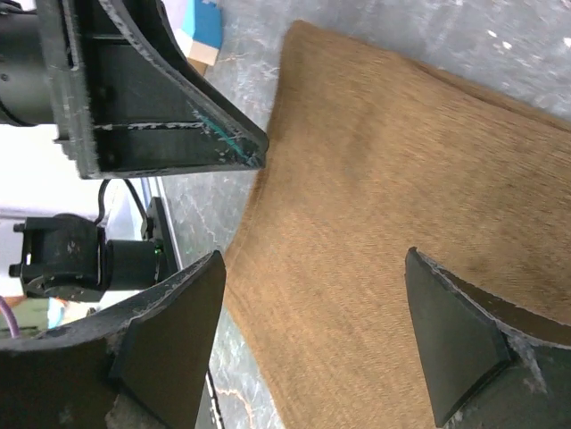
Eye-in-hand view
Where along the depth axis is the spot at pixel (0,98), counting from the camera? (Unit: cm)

approx. 20.7 cm

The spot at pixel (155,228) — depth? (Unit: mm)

approx. 534 mm

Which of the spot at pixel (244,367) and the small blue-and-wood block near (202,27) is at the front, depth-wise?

the spot at pixel (244,367)

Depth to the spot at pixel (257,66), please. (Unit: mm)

approx. 359 mm

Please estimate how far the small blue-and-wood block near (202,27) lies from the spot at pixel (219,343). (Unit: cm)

approx. 33.0 cm

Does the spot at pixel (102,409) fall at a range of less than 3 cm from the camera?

nope

